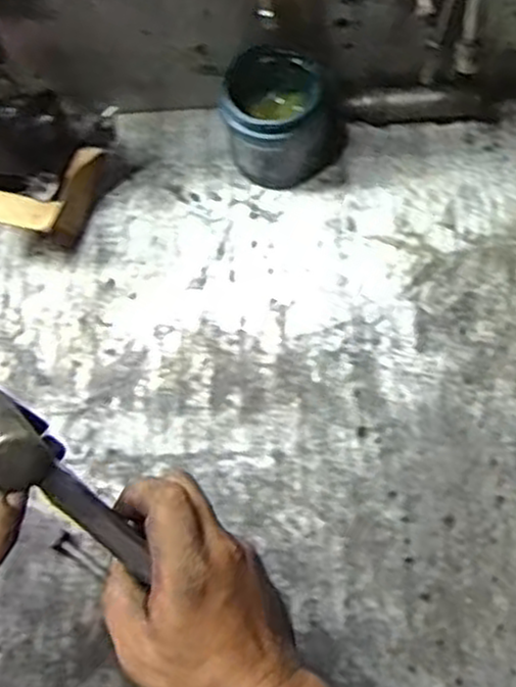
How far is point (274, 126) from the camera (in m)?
0.691
